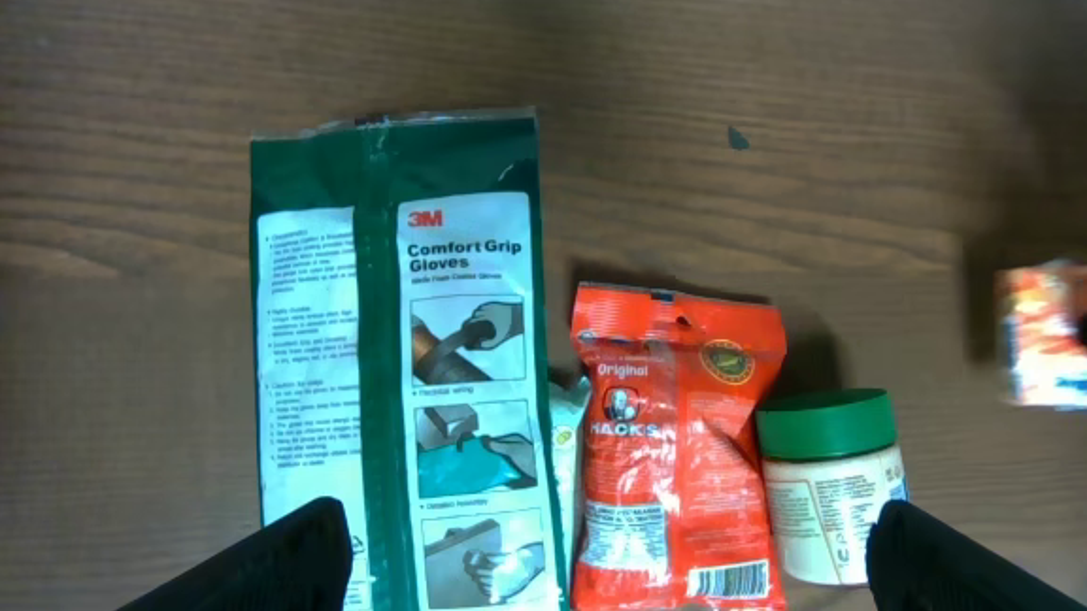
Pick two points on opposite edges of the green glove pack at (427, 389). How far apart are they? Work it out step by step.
Real size ≈ 13.0 cm
Edges: (259, 401), (545, 381)
Apparent size = √((545 - 259)² + (401 - 381)²) = 287 px
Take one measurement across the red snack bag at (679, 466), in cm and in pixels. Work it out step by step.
Real size ≈ 15.2 cm
Edges: (679, 295), (679, 604)
Apparent size = 604 - 295 = 309 px
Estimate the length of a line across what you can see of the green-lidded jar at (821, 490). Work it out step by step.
Real size ≈ 6.3 cm
Edges: (768, 499), (904, 478)
Apparent size = √((904 - 768)² + (499 - 478)²) = 138 px
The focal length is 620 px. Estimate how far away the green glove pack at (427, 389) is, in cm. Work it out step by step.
Distance = focal length · real size / apparent size = 620 · 13.0 / 287 = 28.1 cm
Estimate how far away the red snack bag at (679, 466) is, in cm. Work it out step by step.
Distance = focal length · real size / apparent size = 620 · 15.2 / 309 = 30.5 cm
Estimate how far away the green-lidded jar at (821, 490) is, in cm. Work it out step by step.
Distance = focal length · real size / apparent size = 620 · 6.3 / 138 = 28.3 cm
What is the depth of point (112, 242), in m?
0.280
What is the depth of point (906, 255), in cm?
36.9
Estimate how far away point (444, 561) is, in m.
0.261
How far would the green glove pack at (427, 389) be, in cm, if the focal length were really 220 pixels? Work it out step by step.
Distance = focal length · real size / apparent size = 220 · 13.0 / 287 = 10.0 cm
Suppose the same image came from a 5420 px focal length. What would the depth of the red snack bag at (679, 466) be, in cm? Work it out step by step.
Distance = focal length · real size / apparent size = 5420 · 15.2 / 309 = 266.6 cm
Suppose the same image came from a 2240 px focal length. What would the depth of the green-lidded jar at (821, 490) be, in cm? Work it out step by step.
Distance = focal length · real size / apparent size = 2240 · 6.3 / 138 = 102.3 cm
